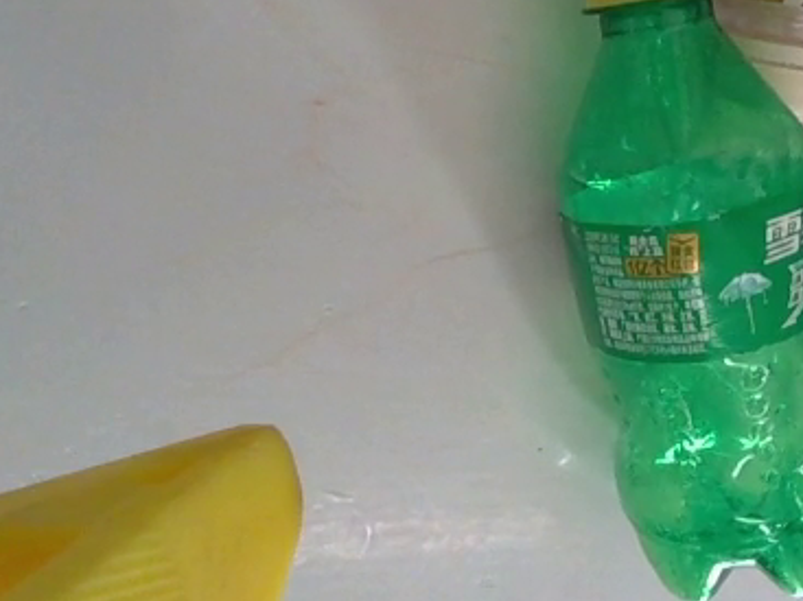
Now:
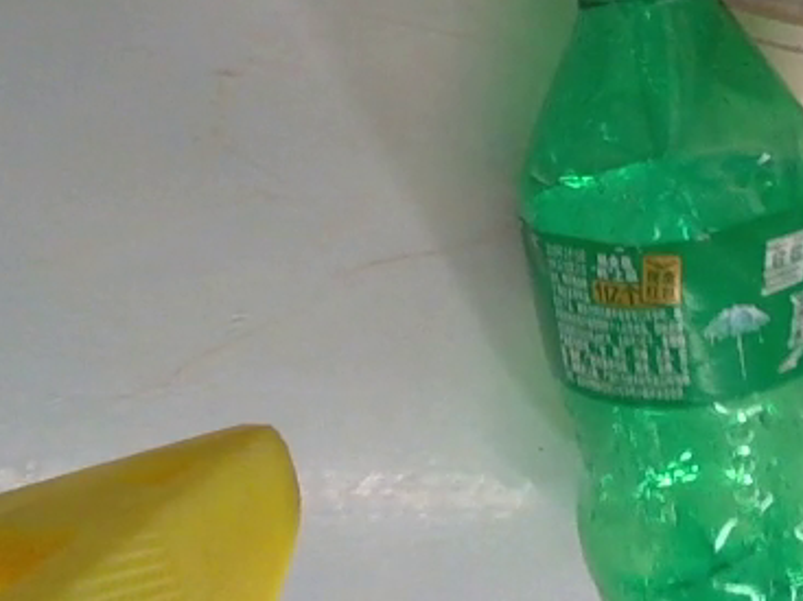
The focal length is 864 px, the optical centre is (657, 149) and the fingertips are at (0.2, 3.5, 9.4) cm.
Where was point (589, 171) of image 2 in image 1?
[613, 176]
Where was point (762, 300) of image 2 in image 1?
[765, 268]
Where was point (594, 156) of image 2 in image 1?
[617, 163]
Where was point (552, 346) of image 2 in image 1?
[591, 320]
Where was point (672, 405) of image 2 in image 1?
[695, 358]
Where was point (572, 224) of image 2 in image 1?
[606, 214]
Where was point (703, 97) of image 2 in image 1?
[708, 107]
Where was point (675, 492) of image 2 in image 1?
[699, 435]
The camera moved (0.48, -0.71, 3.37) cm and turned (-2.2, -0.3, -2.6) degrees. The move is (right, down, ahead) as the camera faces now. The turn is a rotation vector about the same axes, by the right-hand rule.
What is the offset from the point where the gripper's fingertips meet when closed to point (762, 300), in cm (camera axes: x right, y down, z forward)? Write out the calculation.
Same point in image 1: (765, 268)
Lens distortion: small
Corrected for the turn = (765, 268) rotated by (2.2, 0.3, 2.6) degrees = (764, 239)
Parallax in y = 239 - 300 = -61 px
Pixels from centre = 239 - 149 = 90 px
Depth = (focal length × move down - pixels from centre × move ahead) / parallax = (864 × (-0.71) - 90 × 3.37) / (-61) = (-613.44 - 303.3) / (-61) = -916.74 / (-61) = 15.0 cm
Right of the camera = (x - centre x) × depth / focal length = (762 - 657) × 15.0 / 864 = 1.8 cm
Down from the camera = (y - centre y) × depth / focal length = (300 - 149) × 15.0 / 864 = 2.6 cm
From the fingertips = (right, down, depth) - fingertips = (1.8, 2.6, 15.0) - (0.2, 3.5, 9.4) = (1.6, -0.9, 5.6) cm
Is that point where the fingertips would close? no
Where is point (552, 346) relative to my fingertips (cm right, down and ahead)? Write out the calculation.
Same point in image 1: (591, 320)
Lens distortion: small
Corrected for the turn = (591, 320) rotated by (2.2, 0.3, 2.6) degrees = (589, 283)
Parallax in y = 283 - 346 = -63 px
Pixels from centre = 283 - 149 = 134 px
Depth = (focal length × move down - pixels from centre × move ahead) / parallax = (864 × (-0.71) - 134 × 3.37) / (-63) = (-613.44 - 451.58) / (-63) = -1065.02 / (-63) = 16.9 cm
Right of the camera = (x - centre x) × depth / focal length = (552 - 657) × 16.9 / 864 = -2.1 cm
Down from the camera = (y - centre y) × depth / focal length = (346 - 149) × 16.9 / 864 = 3.9 cm
From the fingertips = (right, down, depth) - fingertips = (-2.1, 3.9, 16.9) - (0.2, 3.5, 9.4) = (-2.3, 0.4, 7.5) cm
Is that point where the fingertips would close? no
